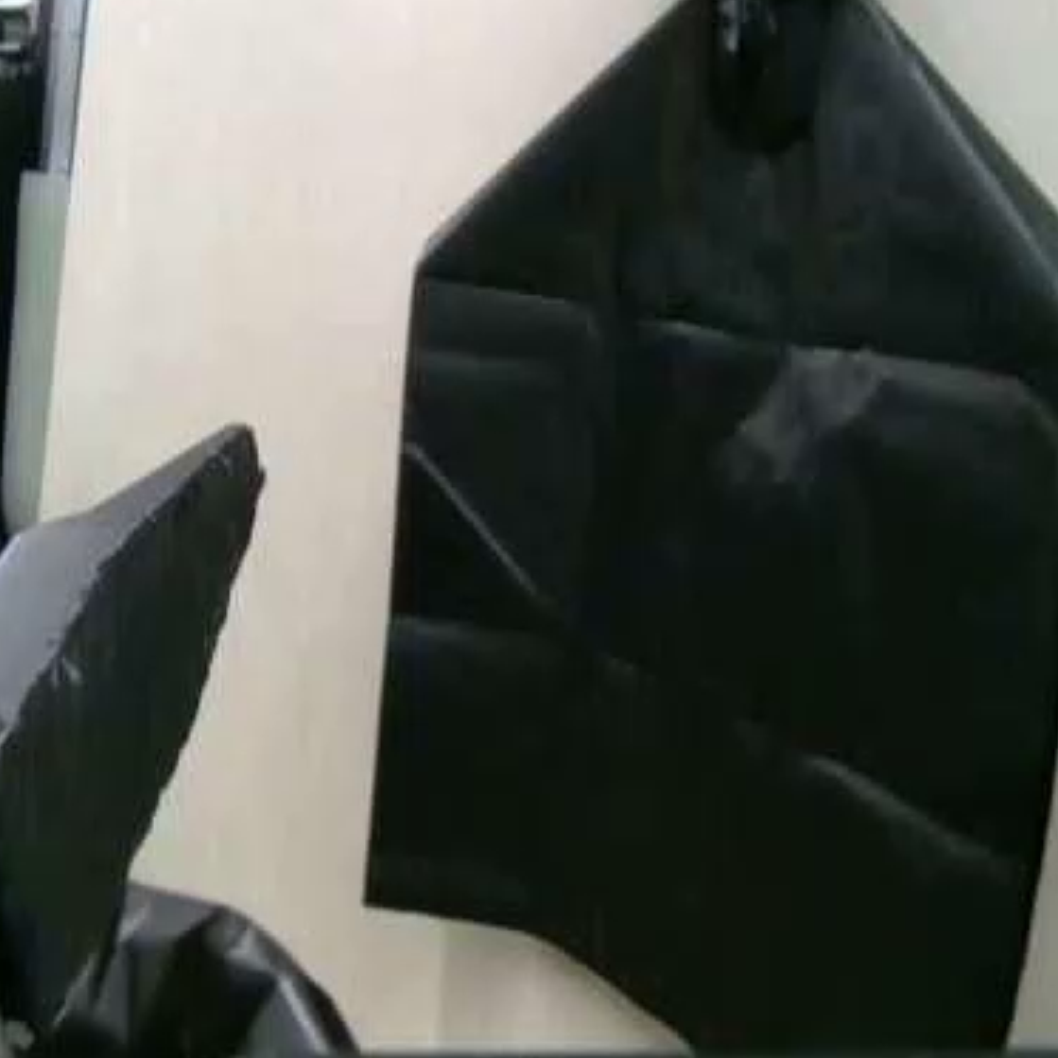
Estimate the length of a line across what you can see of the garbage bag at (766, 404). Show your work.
Actual size ≈ 26.6 cm
Opposite edges: (409, 375), (1054, 429)
Size in pixels = sqrt((1054 - 409)^2 + (429 - 375)^2) = 647 px
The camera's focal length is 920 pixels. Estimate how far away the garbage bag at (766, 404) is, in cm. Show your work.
Depth = focal length * actual size / size in pixels = 920 * 26.6 / 647 = 37.8 cm
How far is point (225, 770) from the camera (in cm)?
59.8
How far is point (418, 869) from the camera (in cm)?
44.7
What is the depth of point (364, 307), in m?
0.544
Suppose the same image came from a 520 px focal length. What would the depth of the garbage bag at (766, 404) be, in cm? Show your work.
Depth = focal length * actual size / size in pixels = 520 * 26.6 / 647 = 21.4 cm
